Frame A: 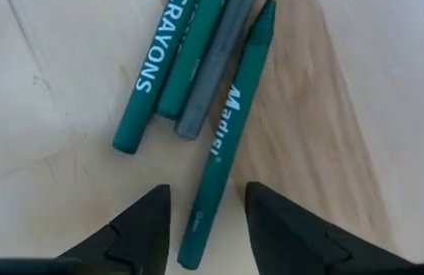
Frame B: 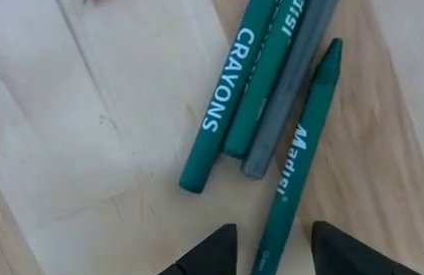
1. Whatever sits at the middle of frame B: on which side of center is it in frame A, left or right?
left
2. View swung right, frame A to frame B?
no
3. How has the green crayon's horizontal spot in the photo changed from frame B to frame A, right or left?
left
